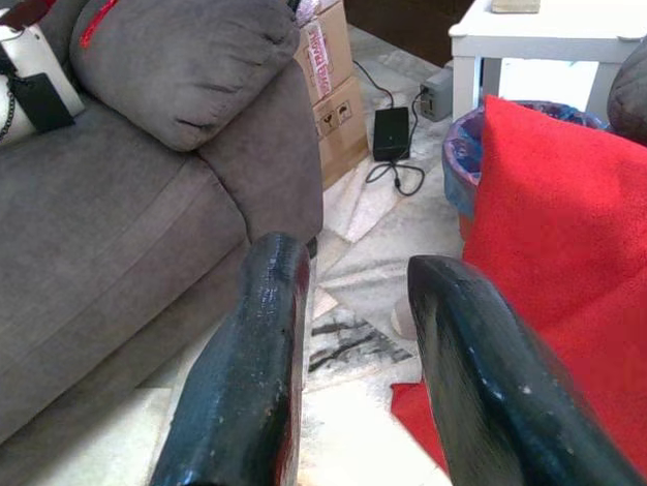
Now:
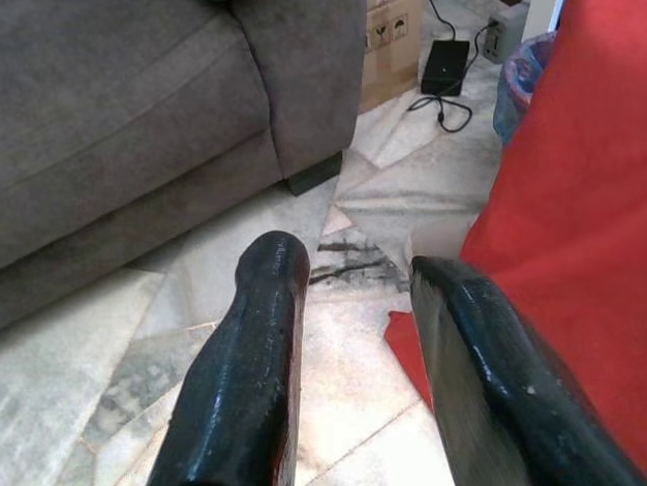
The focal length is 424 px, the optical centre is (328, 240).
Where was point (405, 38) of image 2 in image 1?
[351, 119]
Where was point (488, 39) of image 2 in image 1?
[423, 104]
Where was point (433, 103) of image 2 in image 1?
[388, 172]
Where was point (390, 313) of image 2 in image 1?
[391, 386]
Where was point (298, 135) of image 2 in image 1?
hidden
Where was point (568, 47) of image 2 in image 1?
[495, 178]
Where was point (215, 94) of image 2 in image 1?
[196, 229]
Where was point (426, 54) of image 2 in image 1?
[371, 122]
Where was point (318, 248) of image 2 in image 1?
[312, 333]
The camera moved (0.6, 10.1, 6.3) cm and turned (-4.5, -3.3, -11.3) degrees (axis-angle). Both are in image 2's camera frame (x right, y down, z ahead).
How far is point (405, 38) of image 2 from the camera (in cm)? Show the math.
Same point in image 1: (351, 119)
Lens distortion: small
With the camera's turn undone = (351, 119) rotated by (4.5, 3.3, 11.3) degrees = (404, 91)
Disparity in y = 91 - 38 = 53 px
Pixels from centre = 91 - 240 = -149 px
Depth = (focal length * move down - pixels from centre * move ahead) / disparity = (424 * 10.1 - (-149) * 6.3) / 53 = (4282.4 - (-938.7)) / 53 = 5221.1 / 53 = 98.5 cm
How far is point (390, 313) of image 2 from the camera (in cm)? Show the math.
Same point in image 1: (391, 386)
Lens distortion: small
With the camera's turn undone = (391, 386) rotated by (4.5, 3.3, 11.3) degrees = (388, 363)
Disparity in y = 363 - 313 = 50 px
Pixels from centre = 363 - 240 = 123 px
Depth = (focal length * move down - pixels from centre * move ahead) / disparity = (424 * 10.1 - 123 * 6.3) / 50 = (4282.4 - 774.9) / 50 = 3507.5 / 50 = 70.2 cm
